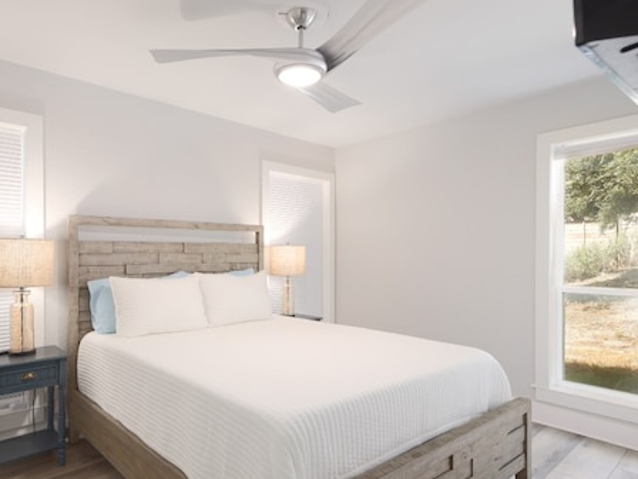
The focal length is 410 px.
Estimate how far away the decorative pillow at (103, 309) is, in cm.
290.0
